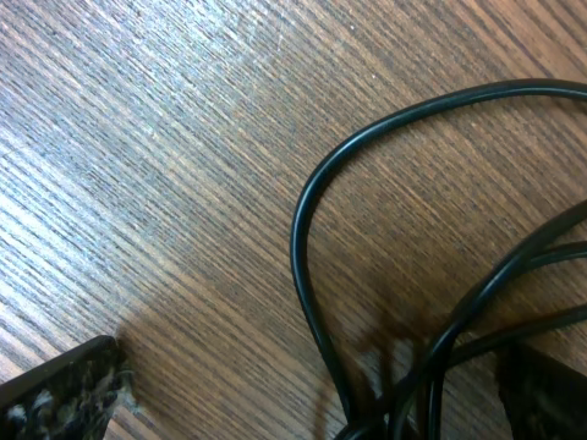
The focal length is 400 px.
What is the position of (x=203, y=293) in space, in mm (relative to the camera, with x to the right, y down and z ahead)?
(-22, 18, 98)

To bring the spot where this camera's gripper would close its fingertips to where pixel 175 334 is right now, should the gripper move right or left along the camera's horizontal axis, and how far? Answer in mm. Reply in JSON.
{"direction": "left", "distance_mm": 34}

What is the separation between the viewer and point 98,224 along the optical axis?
9.6 cm

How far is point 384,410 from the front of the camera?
0.09 m

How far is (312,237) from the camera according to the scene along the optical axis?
0.09 m

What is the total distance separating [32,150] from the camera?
9.5 cm

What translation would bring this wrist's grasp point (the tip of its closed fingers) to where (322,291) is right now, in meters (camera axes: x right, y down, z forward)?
(0.002, -0.017, 0.001)

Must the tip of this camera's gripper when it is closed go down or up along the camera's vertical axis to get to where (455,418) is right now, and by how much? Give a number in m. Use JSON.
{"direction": "down", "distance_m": 0.017}

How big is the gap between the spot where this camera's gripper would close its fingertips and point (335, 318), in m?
0.01

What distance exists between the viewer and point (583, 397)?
6.5cm

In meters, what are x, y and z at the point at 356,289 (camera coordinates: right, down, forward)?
(0.015, 0.017, 0.095)

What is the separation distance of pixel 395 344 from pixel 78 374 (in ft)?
0.23

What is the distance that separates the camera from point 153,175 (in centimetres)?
9.4

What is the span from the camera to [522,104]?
0.287ft

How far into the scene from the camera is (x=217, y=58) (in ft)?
0.29

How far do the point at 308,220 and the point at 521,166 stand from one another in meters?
0.05

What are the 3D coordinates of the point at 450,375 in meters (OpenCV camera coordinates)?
(0.040, 0.039, 0.097)

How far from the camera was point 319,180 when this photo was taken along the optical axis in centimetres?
9.0

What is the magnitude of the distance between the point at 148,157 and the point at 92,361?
0.05 m

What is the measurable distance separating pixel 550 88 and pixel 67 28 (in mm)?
108

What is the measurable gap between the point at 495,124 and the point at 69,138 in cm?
9.8

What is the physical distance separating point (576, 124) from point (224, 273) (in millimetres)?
90
